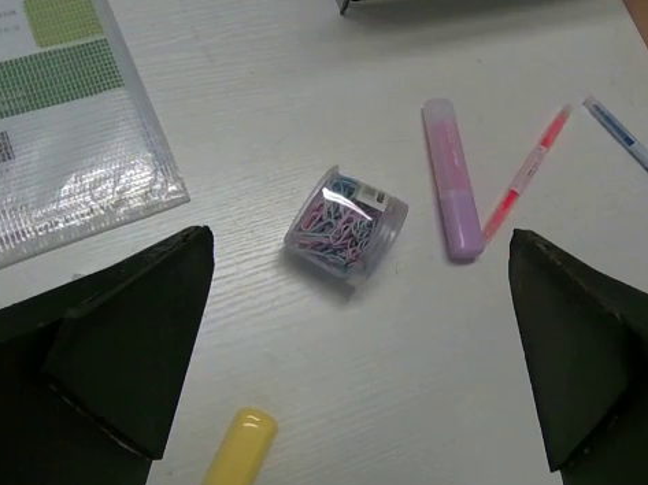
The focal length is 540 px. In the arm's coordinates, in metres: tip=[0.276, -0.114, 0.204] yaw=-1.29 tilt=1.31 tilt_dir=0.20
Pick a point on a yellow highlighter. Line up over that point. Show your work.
Yellow highlighter: pixel (248, 436)
Spot straight below the gripper: (275, 334)
Offset right in the image ≈ -0.012 m
Offset up in the image ≈ -0.055 m
Image right, in the arm's axes = (cos(yaw), sin(yaw)) = (cos(-1.29), sin(-1.29)) = (0.277, -0.961)
Image up, in the arm's axes = (-sin(yaw), cos(yaw)) = (0.961, 0.277)
Move = offset right × image right + offset up × image up = -0.012 × (0.277, -0.961) + (-0.055) × (0.961, 0.277) = (-0.056, -0.004) m
New position = tip + move = (0.276, -0.114) + (-0.056, -0.004) = (0.220, -0.118) m
Length of the move = √((-0.056)² + (-0.004)²) = 0.056 m
Already lined up (within 0.02 m)? 0.056 ≥ 0.02, so no
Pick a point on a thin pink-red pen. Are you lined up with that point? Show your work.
Thin pink-red pen: pixel (519, 182)
Spot straight below the gripper: (275, 334)
Offset right in the image ≈ 0.168 m
Offset up in the image ≈ 0.115 m
Image right, in the arm's axes = (cos(yaw), sin(yaw)) = (cos(-1.29), sin(-1.29)) = (0.277, -0.961)
Image up, in the arm's axes = (-sin(yaw), cos(yaw)) = (0.961, 0.277)
Move = offset right × image right + offset up × image up = 0.168 × (0.277, -0.961) + 0.115 × (0.961, 0.277) = (0.157, -0.130) m
New position = tip + move = (0.276, -0.114) + (0.157, -0.130) = (0.433, -0.244) m
Length of the move = √(0.157² + (-0.130)²) = 0.204 m
Lined up (within 0.02 m)? 0.204 ≥ 0.02, so no
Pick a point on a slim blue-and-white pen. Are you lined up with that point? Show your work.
Slim blue-and-white pen: pixel (608, 121)
Spot straight below the gripper: (275, 334)
Offset right in the image ≈ 0.257 m
Offset up in the image ≈ 0.181 m
Image right, in the arm's axes = (cos(yaw), sin(yaw)) = (cos(-1.29), sin(-1.29)) = (0.277, -0.961)
Image up, in the arm's axes = (-sin(yaw), cos(yaw)) = (0.961, 0.277)
Move = offset right × image right + offset up × image up = 0.257 × (0.277, -0.961) + 0.181 × (0.961, 0.277) = (0.245, -0.197) m
New position = tip + move = (0.276, -0.114) + (0.245, -0.197) = (0.521, -0.311) m
Length of the move = √(0.245² + (-0.197)²) = 0.314 m
Lined up (within 0.02 m)? 0.314 ≥ 0.02, so no
